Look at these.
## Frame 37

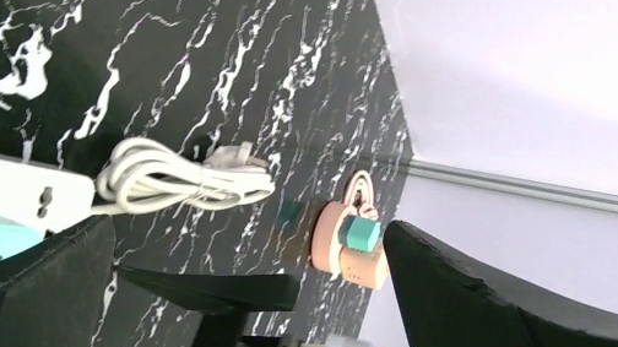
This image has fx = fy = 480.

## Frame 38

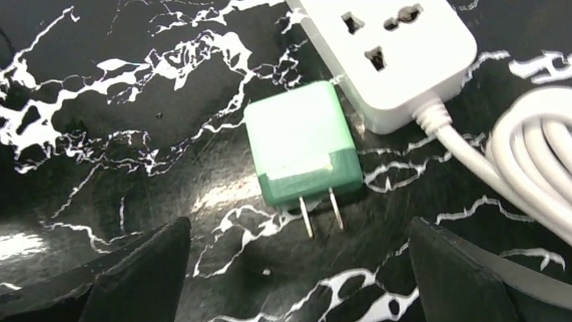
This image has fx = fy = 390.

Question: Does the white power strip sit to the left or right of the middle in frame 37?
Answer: Left.

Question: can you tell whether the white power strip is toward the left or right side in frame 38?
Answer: Right.

